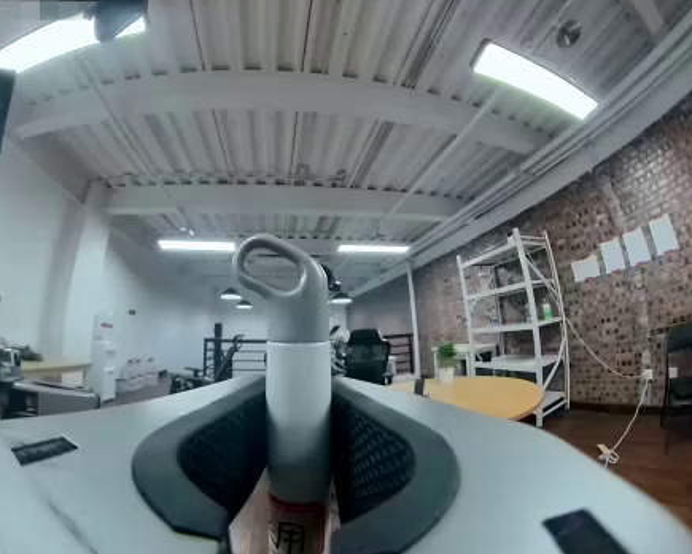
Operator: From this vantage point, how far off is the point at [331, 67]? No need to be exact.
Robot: Approx. 1.6 metres
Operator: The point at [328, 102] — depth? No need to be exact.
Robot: Approx. 1.6 metres
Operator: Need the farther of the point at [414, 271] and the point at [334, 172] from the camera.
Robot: The point at [414, 271]
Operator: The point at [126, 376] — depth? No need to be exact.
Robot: Approx. 3.4 metres
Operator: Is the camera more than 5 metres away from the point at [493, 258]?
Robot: Nope
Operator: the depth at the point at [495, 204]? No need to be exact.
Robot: Approx. 3.5 metres
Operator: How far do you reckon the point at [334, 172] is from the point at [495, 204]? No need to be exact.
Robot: Approx. 2.6 metres
